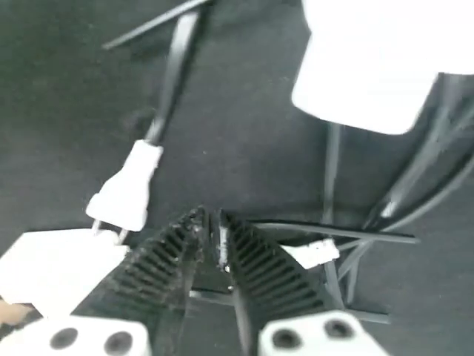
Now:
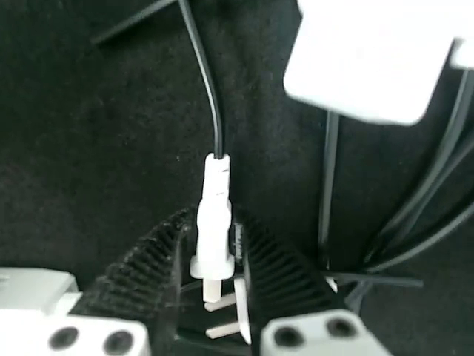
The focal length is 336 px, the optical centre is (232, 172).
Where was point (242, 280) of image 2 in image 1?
hidden
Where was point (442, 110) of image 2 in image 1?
[431, 102]
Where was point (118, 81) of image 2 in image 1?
[151, 91]
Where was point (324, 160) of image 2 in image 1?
[329, 149]
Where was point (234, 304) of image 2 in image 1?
hidden
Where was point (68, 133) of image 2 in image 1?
[110, 136]
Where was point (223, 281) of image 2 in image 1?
hidden
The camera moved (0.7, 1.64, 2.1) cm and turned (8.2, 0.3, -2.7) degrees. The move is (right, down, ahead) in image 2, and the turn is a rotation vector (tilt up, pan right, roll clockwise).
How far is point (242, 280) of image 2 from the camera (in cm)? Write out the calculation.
In image 1: hidden, so can't triangulate
Depth by eye ~ 13.2 cm
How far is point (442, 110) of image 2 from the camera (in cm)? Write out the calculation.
In image 1: (431, 102)
Lens distortion: small
With the camera's turn undone = (431, 102) rotated by (-8.2, -0.3, 2.7) degrees = (427, 160)
Shift in y = 160 - 110 = 50 px
Pixels from centre = 160 - 172 = -12 px
Depth = (focal length * move down - pixels from centre * move ahead) / shift = (336 * 1.64 - (-12) * 2.1) / 50 = (551.04 - (-25.2)) / 50 = 576.24 / 50 = 11.5 cm
